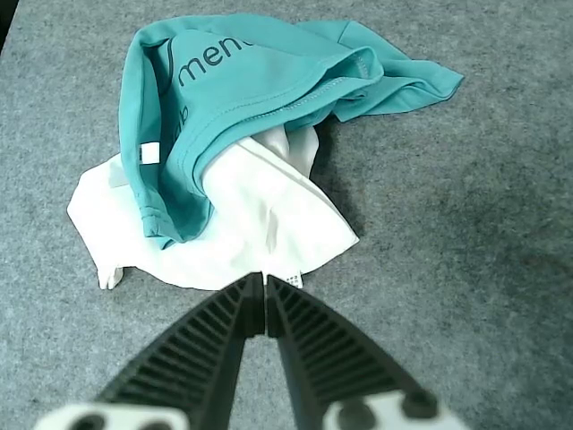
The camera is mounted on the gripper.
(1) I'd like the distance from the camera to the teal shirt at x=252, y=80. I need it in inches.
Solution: Roughly 10.1 in from the viewpoint.
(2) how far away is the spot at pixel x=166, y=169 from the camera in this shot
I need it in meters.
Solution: Close to 0.282 m.
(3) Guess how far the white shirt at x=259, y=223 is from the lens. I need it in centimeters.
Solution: Roughly 26.4 cm.
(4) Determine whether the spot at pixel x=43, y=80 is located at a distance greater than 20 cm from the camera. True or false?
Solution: true
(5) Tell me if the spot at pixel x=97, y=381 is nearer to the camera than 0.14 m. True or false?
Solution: false
